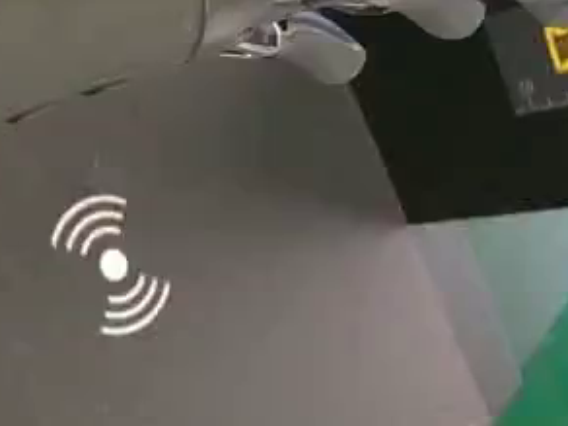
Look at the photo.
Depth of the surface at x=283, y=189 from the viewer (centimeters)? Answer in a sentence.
The camera sees the surface at x=283, y=189 at a depth of 40.1 cm.
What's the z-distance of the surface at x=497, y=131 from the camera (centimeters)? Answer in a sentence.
From the lens, the surface at x=497, y=131 is about 38.6 cm away.
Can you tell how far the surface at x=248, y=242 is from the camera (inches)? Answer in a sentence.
The camera sees the surface at x=248, y=242 at a depth of 15.0 in.
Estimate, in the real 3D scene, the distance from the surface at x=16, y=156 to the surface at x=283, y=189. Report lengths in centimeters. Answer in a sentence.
The surface at x=283, y=189 lies at a distance from the surface at x=16, y=156 of about 12.6 cm.
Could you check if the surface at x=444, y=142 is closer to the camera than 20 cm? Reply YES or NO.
NO
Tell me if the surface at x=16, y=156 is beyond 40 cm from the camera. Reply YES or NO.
NO
